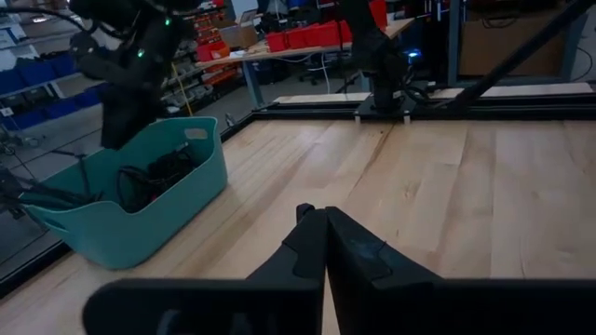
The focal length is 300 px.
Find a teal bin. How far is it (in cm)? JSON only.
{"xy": [116, 236], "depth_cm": 39.0}
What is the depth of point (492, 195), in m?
0.39
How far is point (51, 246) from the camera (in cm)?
48.0
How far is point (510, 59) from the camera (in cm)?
51.3
